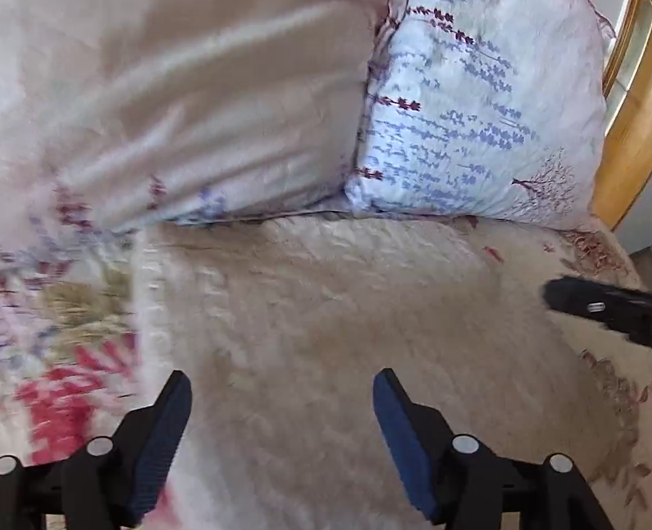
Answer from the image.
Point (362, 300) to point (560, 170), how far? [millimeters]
The straight-line distance between point (362, 300) and point (560, 170) is 311 mm.

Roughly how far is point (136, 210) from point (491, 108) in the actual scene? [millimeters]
Measured point to point, point (136, 210) and point (491, 108) are 301 mm apart.

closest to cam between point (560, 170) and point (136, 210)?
Out of point (560, 170) and point (136, 210), closest to the camera is point (136, 210).

